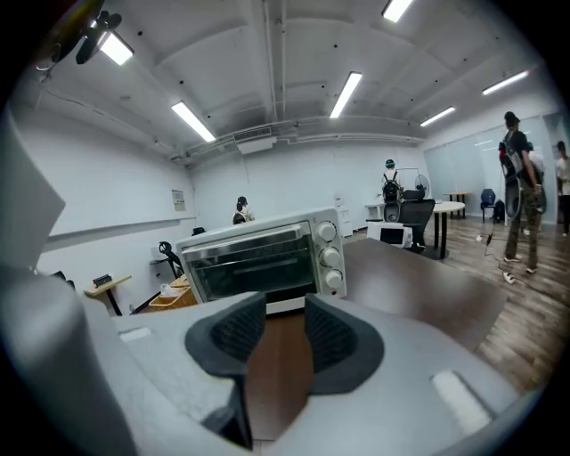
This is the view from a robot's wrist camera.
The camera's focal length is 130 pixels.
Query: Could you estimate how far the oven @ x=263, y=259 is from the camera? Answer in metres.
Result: 0.328 m.
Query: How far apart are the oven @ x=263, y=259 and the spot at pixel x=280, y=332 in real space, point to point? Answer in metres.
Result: 0.191 m.
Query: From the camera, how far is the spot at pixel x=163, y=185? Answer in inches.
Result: 93.8 in.
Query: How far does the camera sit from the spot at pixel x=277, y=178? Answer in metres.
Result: 3.661 m.
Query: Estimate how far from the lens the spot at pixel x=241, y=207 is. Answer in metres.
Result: 2.445 m.
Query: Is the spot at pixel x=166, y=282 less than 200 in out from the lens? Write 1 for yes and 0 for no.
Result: 1
